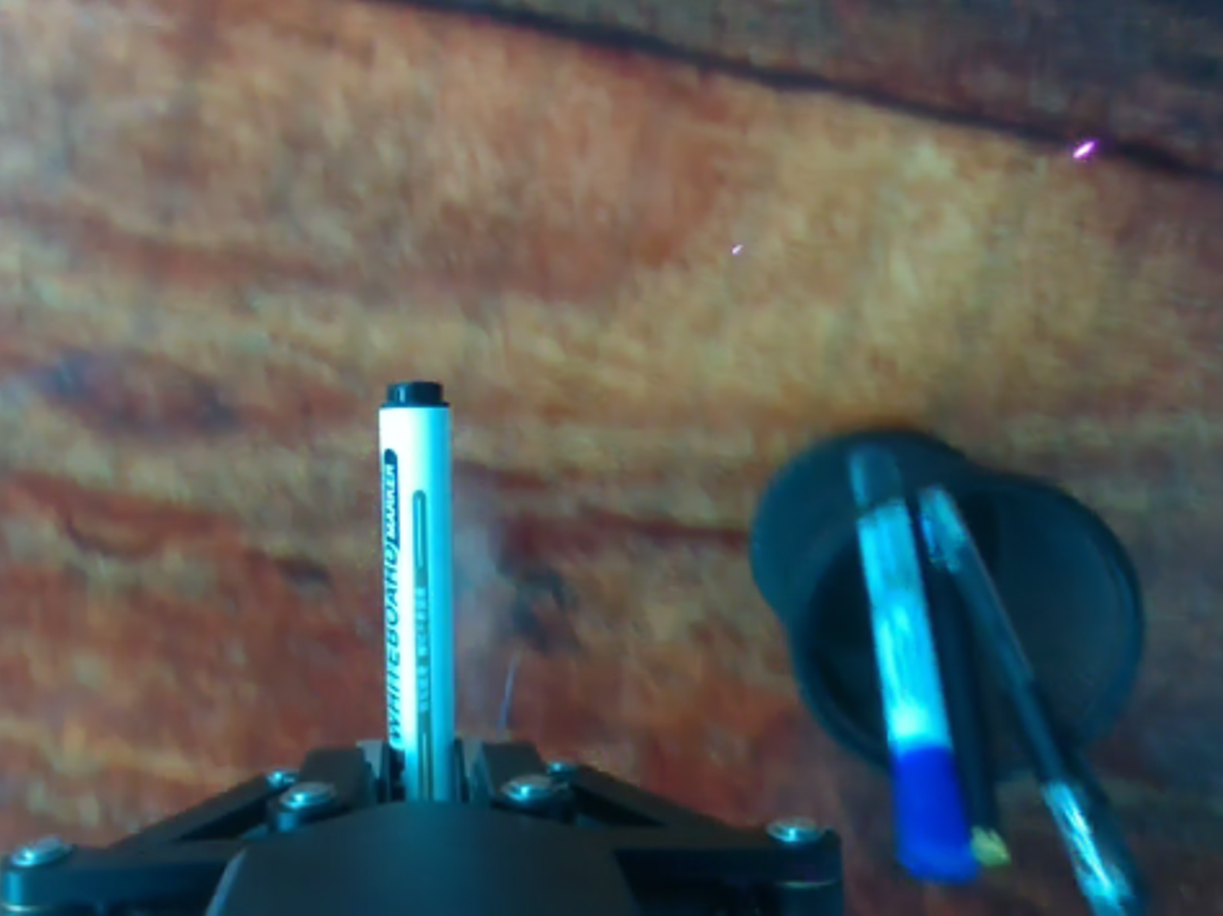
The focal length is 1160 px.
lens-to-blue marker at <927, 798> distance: 301 mm
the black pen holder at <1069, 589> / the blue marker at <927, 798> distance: 80 mm
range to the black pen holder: 333 mm
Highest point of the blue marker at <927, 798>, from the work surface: 129 mm
